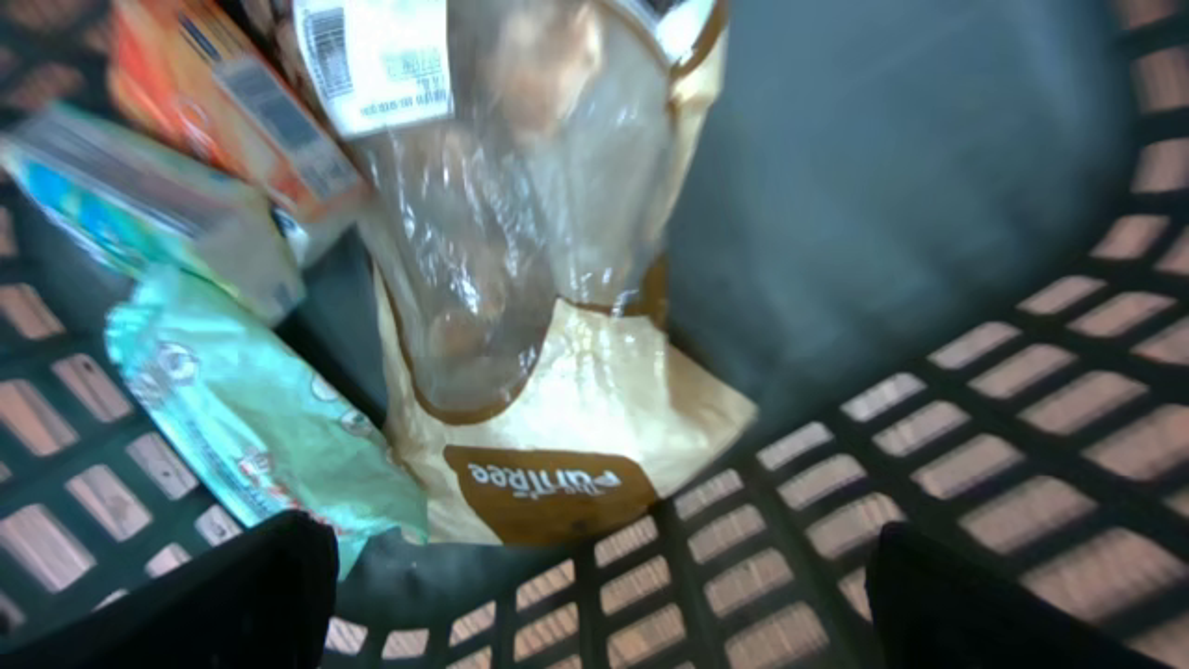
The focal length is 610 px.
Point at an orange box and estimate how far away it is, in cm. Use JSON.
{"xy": [195, 80], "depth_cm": 16.7}
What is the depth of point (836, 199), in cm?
22.4
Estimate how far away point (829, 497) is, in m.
0.194
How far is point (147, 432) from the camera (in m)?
0.217
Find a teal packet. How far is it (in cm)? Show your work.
Position in the image: (244, 398)
Endpoints: (118, 303), (375, 534)
Size in pixels = sqrt((375 - 118)^2 + (534 - 303)^2) = 346 px
Actual size: about 10.9 cm
Depth = focal length * actual size / size in pixels = 610 * 10.9 / 346 = 19.2 cm
